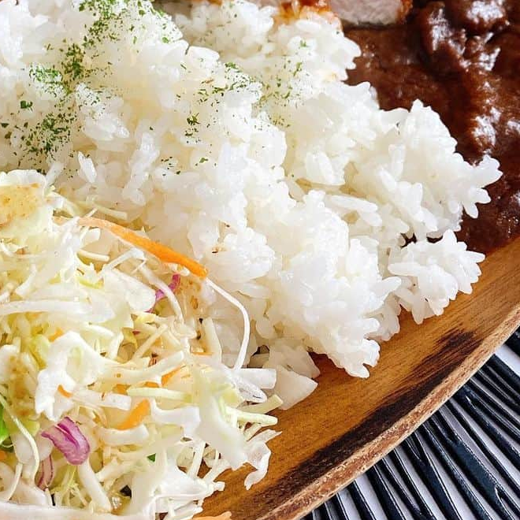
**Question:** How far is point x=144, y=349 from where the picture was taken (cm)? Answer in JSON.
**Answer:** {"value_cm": 32.1}

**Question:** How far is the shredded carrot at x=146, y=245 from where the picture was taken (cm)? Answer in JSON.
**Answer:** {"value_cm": 33.2}

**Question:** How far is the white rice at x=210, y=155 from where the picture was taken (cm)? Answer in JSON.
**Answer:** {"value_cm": 35.0}

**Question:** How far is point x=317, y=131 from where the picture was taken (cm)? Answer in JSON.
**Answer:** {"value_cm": 36.6}

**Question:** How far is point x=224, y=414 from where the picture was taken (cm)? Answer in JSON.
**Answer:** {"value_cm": 30.7}

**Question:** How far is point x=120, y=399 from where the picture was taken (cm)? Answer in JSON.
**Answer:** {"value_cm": 30.9}

